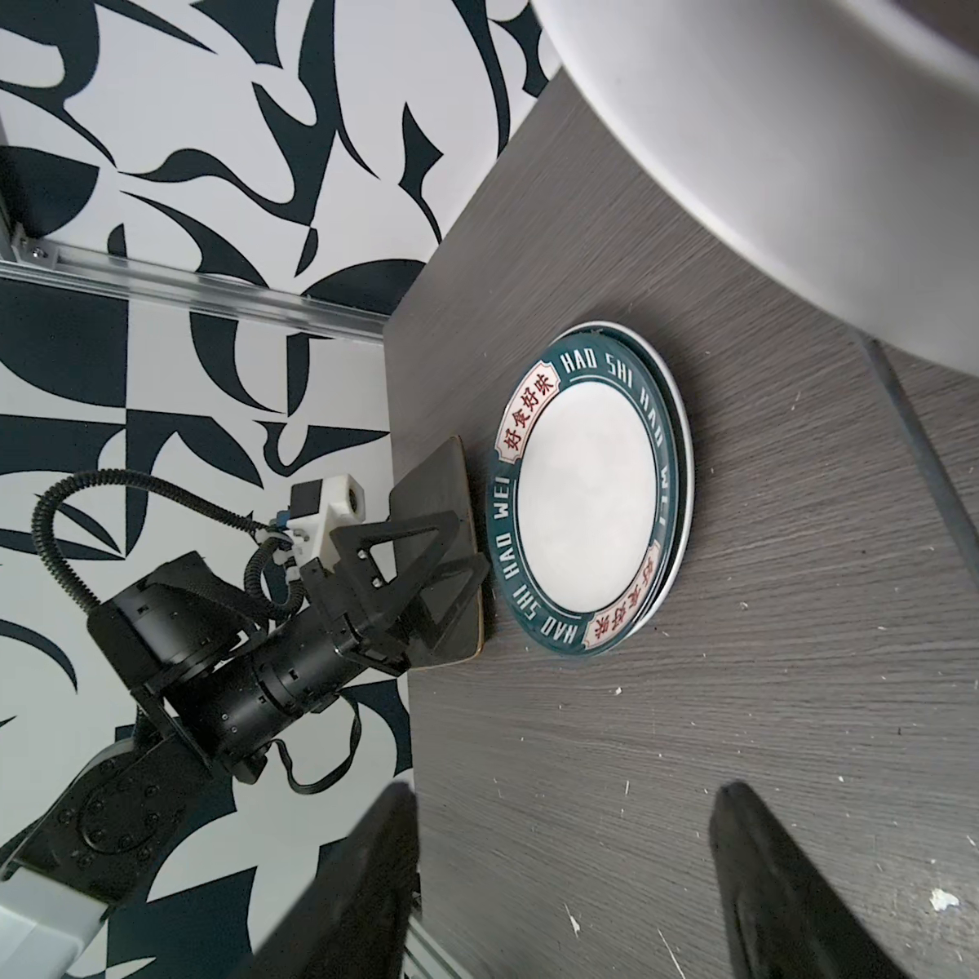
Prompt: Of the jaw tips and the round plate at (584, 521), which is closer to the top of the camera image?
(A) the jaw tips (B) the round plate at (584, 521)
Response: (B)

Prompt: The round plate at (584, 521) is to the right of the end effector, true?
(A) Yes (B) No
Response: (A)

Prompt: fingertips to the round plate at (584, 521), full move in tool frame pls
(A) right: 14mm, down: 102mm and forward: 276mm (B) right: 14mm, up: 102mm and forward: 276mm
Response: (A)

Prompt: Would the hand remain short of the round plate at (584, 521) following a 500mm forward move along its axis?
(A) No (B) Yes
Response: (A)

